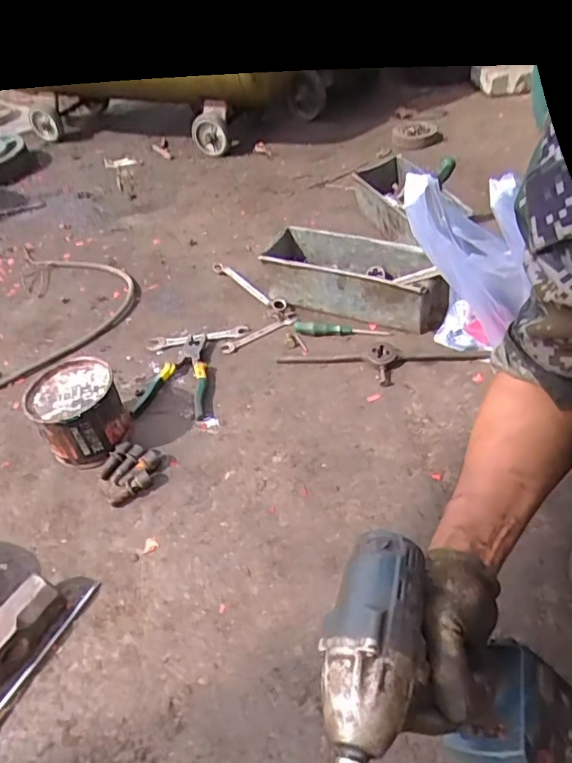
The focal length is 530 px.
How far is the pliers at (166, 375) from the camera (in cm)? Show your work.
Opposite edges: (206, 337), (130, 416)
Real span across the line of sight ≈ 17.6 cm
Span in pixels = √((206 - 130)² + (416 - 337)²) = 110 px
Distance = focal length · real span / span in pixels = 530 · 17.6 / 110 = 84.8 cm
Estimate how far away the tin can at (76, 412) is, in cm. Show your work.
Opposite edges: (43, 373), (104, 461)
Real span across the line of sight ≈ 15.3 cm
Span in pixels = √((104 - 43)² + (461 - 373)²) = 107 px
Distance = focal length · real span / span in pixels = 530 · 15.3 / 107 = 75.8 cm
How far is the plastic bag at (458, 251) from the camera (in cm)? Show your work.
Opposite edges: (437, 177), (457, 350)
Real span across the line of sight ≈ 23.7 cm
Span in pixels = √((457 - 437)² + (350 - 177)²) = 174 px
Distance = focal length · real span / span in pixels = 530 · 23.7 / 174 = 72.2 cm
